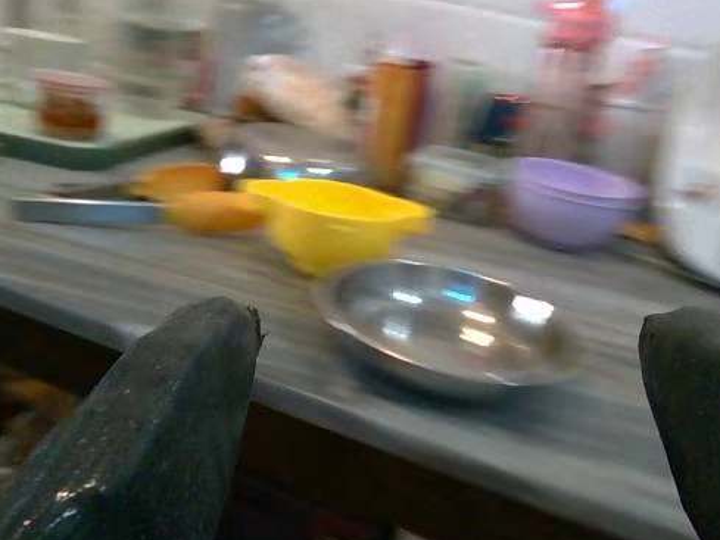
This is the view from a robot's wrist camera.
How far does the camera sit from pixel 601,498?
I'd estimate 27.0 cm.
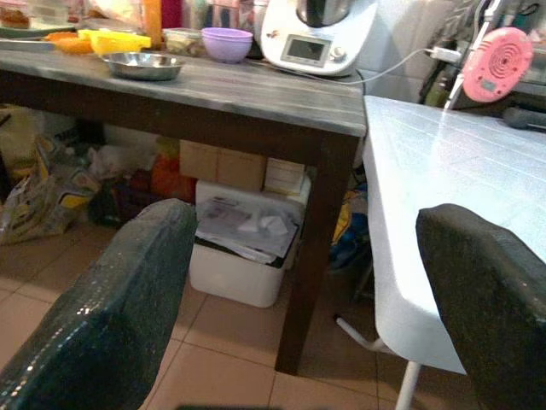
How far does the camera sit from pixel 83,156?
I'd estimate 122.7 cm.
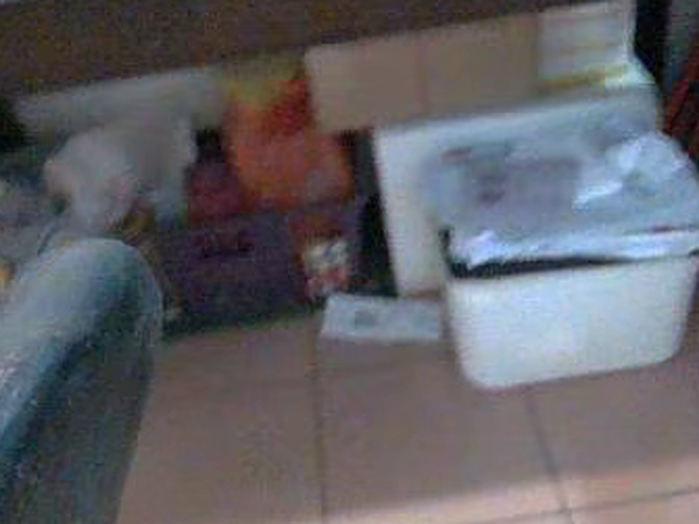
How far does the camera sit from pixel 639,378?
I'd estimate 104.1 cm.
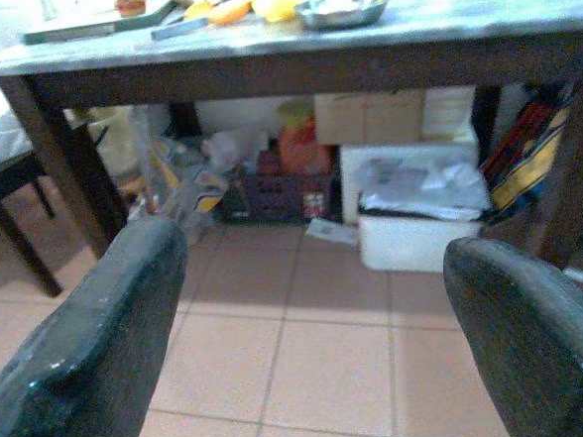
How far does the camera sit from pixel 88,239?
I'd estimate 94.7 cm.
